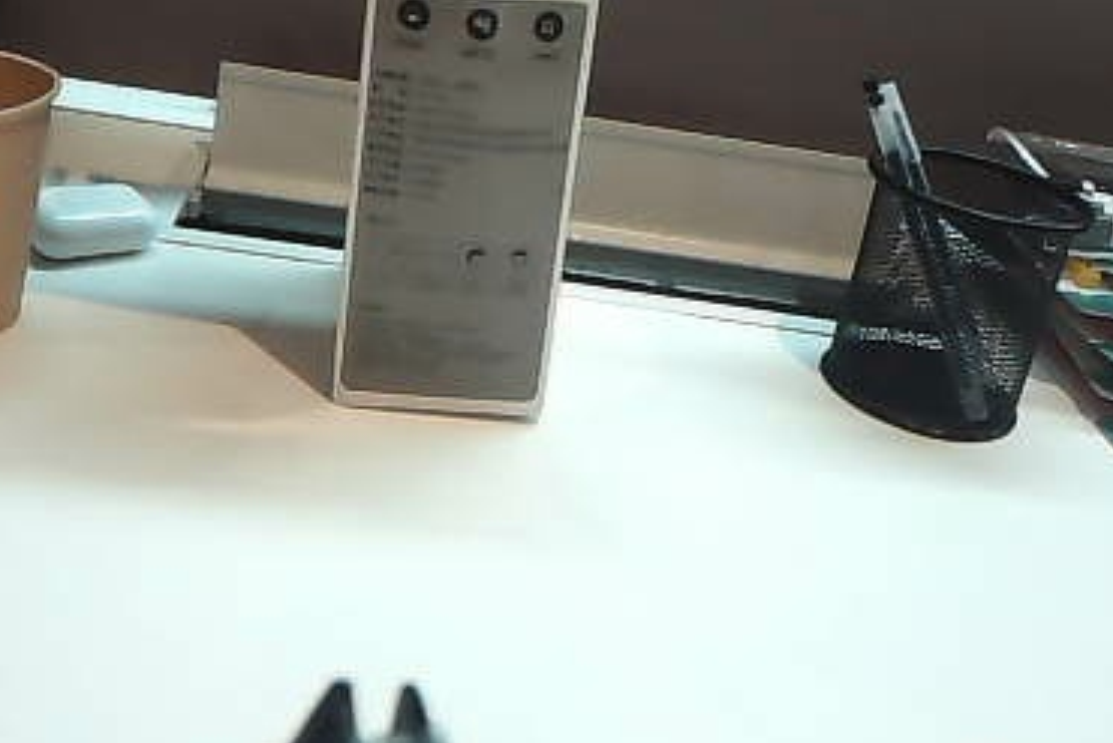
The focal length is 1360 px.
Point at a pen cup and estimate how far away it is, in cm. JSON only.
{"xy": [943, 320], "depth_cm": 55.6}
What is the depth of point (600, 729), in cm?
36.8
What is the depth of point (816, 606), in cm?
43.6
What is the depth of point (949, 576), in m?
0.47
